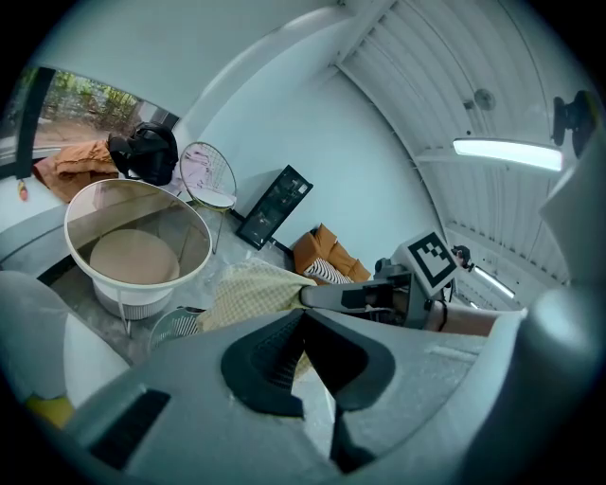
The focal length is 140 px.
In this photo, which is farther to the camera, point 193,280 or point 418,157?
point 418,157

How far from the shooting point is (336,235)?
7.929 feet

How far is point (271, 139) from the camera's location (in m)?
1.725

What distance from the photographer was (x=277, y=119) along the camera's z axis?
1.625 metres

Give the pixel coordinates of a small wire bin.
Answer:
(178, 327)

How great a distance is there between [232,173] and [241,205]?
0.897 m

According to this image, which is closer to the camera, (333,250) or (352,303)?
(352,303)

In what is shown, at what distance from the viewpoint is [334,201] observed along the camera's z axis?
218.8 cm

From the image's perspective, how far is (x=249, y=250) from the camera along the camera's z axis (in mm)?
1684

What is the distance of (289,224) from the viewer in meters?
2.216

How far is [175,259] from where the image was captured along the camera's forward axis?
63.9 cm

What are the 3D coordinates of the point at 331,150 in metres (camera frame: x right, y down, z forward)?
(0.416, -1.272, 1.893)

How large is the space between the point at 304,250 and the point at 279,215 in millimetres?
611

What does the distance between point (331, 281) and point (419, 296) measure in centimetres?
184.6

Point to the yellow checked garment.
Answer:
[250, 288]

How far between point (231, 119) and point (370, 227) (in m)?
2.767

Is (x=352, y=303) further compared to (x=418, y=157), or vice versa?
(x=418, y=157)

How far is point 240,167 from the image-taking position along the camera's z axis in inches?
70.94

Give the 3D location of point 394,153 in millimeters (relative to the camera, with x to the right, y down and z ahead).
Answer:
(1564, -1432, 2025)
